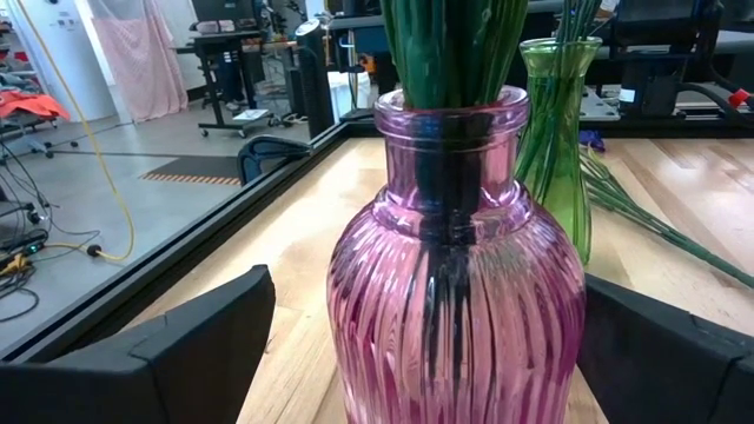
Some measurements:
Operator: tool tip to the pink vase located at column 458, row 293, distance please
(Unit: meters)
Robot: 0.035 m.
